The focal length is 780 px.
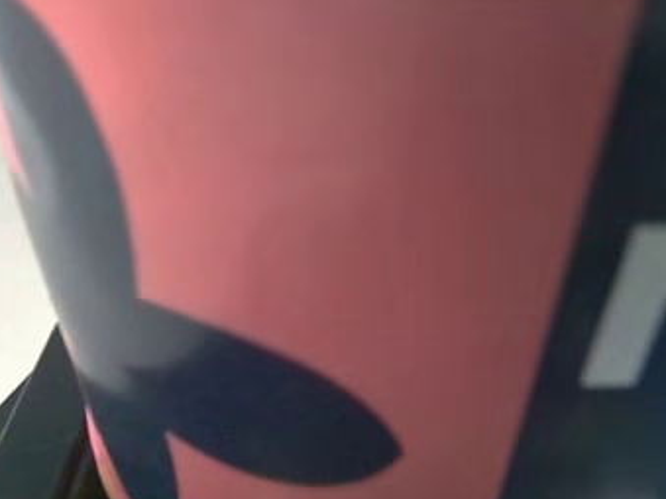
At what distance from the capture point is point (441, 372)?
4.4 cm

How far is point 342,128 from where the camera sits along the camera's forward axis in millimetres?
37

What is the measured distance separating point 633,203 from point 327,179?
0.050ft

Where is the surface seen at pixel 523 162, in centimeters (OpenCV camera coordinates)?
(0.9, -0.4, 3.7)

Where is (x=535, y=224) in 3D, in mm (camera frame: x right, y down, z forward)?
(10, -1, 39)

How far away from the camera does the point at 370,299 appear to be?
1.64 inches

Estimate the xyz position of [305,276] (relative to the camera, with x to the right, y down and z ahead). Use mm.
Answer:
(-1, 1, 42)

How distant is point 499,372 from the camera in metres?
0.044

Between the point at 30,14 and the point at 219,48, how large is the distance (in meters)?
0.012

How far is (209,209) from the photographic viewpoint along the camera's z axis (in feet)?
0.137

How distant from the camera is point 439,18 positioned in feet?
0.114

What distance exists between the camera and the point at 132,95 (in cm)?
4.0

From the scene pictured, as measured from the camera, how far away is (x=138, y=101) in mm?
40

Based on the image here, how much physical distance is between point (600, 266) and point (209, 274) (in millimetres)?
21

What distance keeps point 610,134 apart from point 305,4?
0.051 feet

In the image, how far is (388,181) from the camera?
0.038 meters
